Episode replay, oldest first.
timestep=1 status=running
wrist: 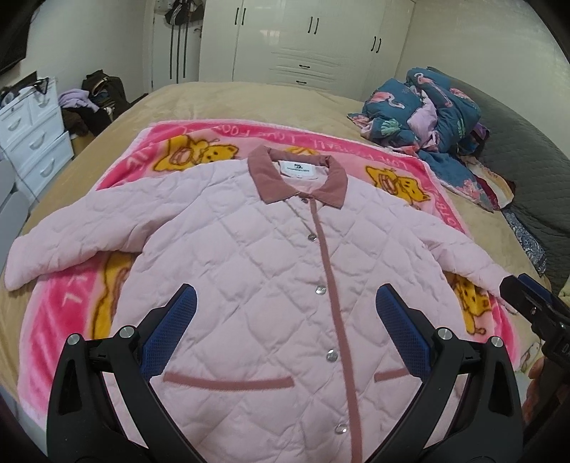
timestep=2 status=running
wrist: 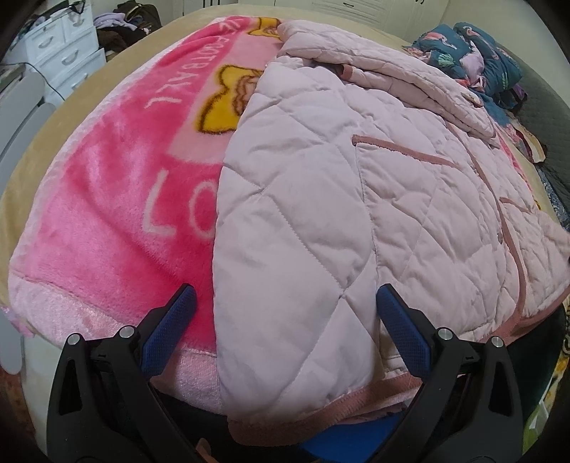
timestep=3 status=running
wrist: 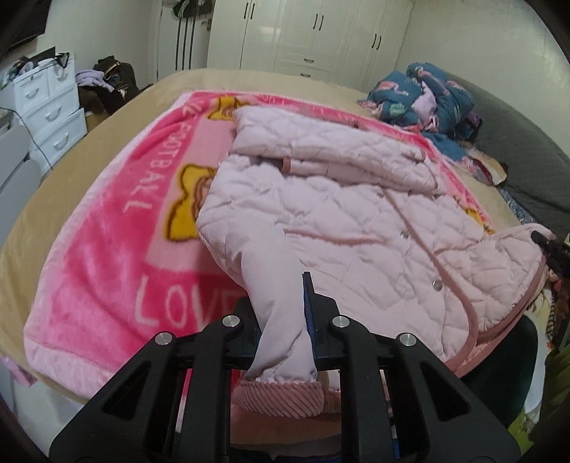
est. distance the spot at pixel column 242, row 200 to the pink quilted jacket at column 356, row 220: 6.2 inches
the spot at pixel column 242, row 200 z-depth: 10.8 inches
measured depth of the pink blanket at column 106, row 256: 7.7 inches
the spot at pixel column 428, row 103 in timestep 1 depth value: 33.0 inches
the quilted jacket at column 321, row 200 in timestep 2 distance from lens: 4.9 inches
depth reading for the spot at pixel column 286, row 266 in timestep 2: 3.9 inches
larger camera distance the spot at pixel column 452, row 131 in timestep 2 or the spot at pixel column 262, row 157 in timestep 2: the spot at pixel column 452, row 131 in timestep 2
